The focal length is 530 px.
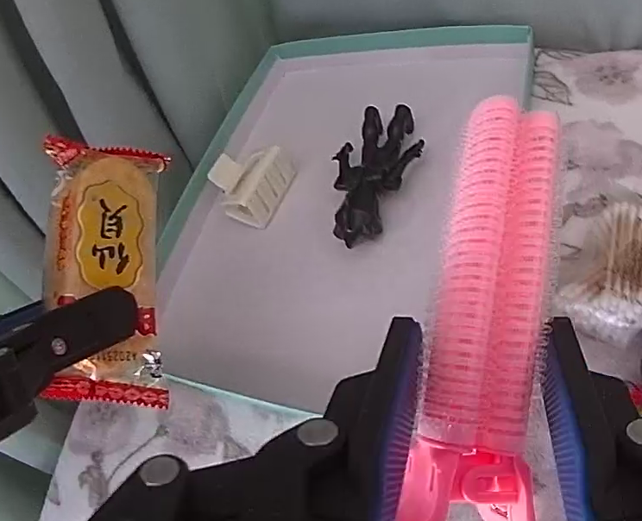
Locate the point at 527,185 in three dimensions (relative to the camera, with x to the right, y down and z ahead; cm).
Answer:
(4.7, -1.7, 11.4)

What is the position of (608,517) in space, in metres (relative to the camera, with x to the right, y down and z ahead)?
(0.038, 0.039, 0.062)

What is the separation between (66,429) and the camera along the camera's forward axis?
14.62 inches

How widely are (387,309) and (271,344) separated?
74 millimetres

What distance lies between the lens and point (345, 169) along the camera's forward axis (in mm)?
335

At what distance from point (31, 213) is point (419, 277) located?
259 mm

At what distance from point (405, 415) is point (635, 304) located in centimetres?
16.5

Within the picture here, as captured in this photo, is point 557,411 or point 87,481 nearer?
point 557,411

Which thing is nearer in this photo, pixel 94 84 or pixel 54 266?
pixel 54 266

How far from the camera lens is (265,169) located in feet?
1.160

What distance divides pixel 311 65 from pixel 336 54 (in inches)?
1.08

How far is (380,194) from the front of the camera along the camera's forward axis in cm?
34.3

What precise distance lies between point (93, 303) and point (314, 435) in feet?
0.393

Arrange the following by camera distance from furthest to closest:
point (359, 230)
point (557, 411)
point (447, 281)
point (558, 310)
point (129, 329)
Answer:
point (359, 230), point (558, 310), point (129, 329), point (447, 281), point (557, 411)

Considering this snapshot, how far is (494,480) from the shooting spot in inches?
4.24

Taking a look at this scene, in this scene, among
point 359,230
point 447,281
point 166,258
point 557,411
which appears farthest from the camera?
point 166,258

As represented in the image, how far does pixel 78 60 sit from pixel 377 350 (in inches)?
10.05

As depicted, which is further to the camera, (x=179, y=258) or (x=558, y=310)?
(x=179, y=258)

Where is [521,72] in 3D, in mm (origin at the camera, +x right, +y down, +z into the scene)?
(144, -138, 351)

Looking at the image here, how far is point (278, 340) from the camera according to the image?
1.035 feet

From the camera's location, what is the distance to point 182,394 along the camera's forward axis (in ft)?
1.063

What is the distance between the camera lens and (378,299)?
0.302m

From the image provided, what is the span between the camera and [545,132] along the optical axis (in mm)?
116
